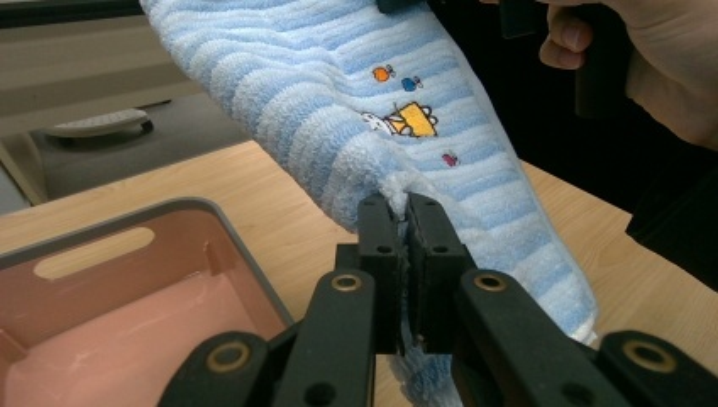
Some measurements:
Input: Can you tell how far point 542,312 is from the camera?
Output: Approx. 2.4 in
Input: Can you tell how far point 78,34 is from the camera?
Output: Approx. 43.7 in
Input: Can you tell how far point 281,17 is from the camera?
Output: Approx. 7.6 in
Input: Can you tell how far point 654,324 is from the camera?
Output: Approx. 13.1 in
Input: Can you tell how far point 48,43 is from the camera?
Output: Approx. 42.4 in
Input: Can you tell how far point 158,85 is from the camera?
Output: Approx. 51.9 in
